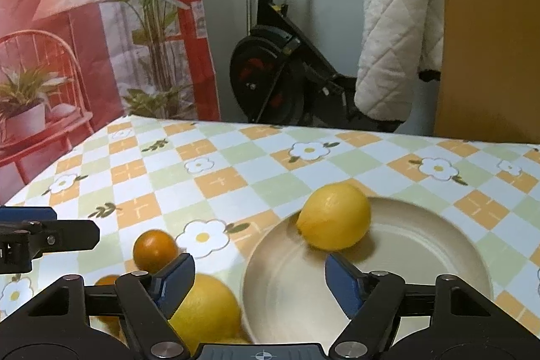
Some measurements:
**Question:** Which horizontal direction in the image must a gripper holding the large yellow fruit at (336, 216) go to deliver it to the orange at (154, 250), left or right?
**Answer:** left

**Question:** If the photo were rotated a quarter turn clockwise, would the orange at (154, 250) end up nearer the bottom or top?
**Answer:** top

